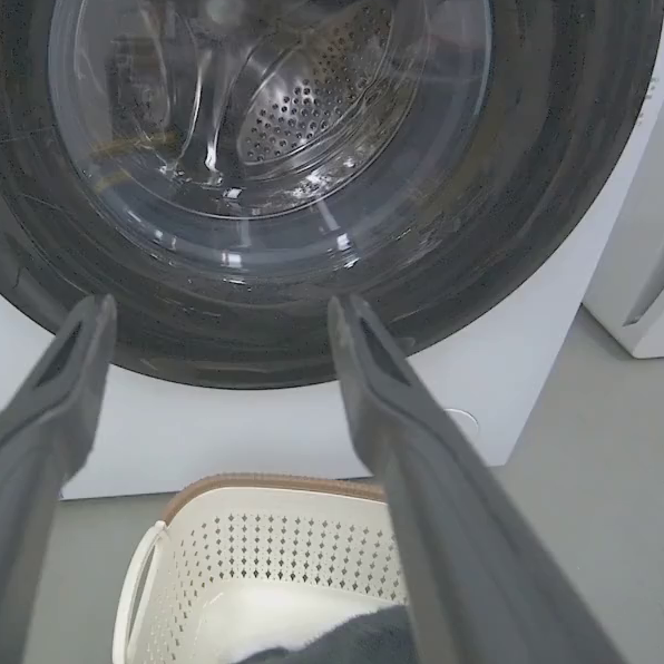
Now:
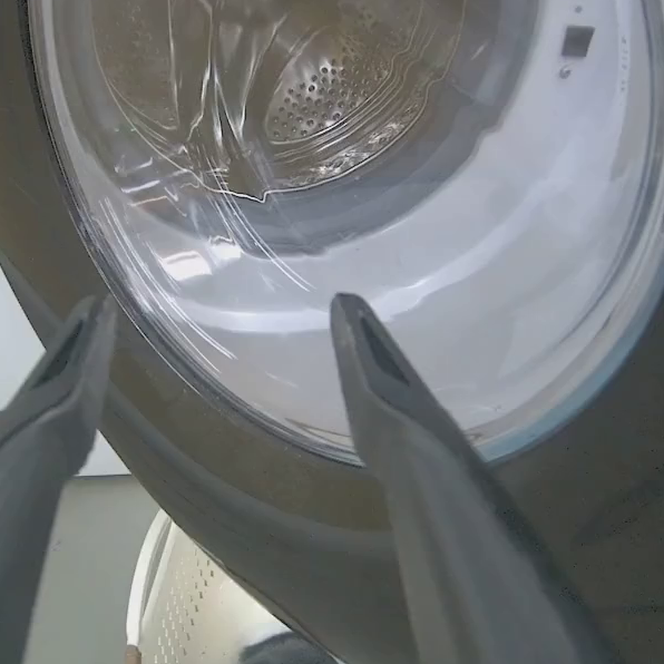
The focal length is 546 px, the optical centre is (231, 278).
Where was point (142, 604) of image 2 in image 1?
[127, 631]
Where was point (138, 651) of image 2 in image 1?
out of view
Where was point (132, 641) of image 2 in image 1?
out of view
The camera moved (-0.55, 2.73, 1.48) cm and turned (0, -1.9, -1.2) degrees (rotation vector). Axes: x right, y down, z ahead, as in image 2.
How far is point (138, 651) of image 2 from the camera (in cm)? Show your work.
In image 1: out of view, so can't triangulate
Depth ~ 35.4 cm
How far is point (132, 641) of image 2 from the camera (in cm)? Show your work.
In image 1: out of view, so can't triangulate
Depth ~ 35.4 cm
